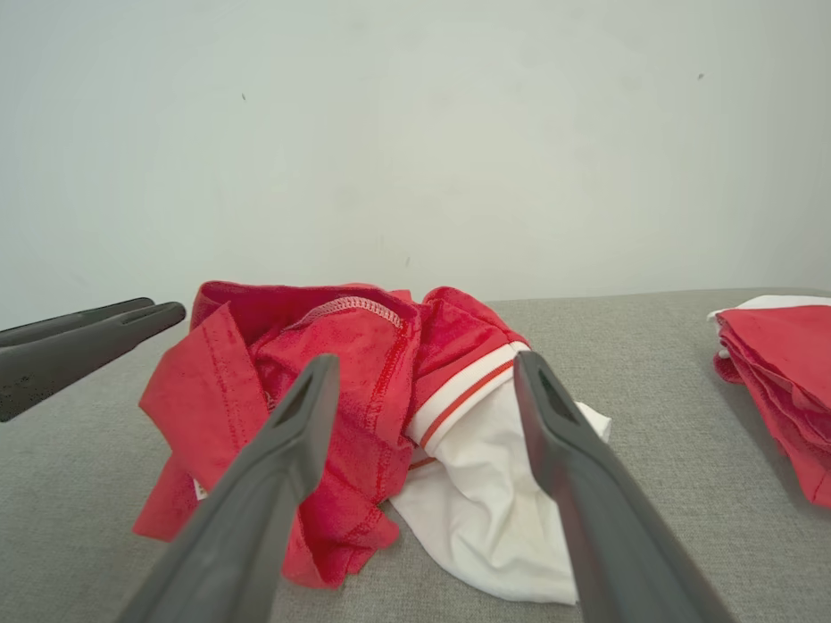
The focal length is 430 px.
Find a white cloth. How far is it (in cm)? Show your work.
Location: (475, 507)
Edges: (437, 393), (506, 599)
Apparent size = sqrt((506 - 437)^2 + (599 - 393)^2) = 217 px
Real size ≈ 9.6 cm
Distance from the camera = focal length * real size / apparent size = 430 * 9.6 / 217 = 19.0 cm
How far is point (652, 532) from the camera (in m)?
0.063
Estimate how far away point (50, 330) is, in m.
0.183
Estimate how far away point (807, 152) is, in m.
0.512
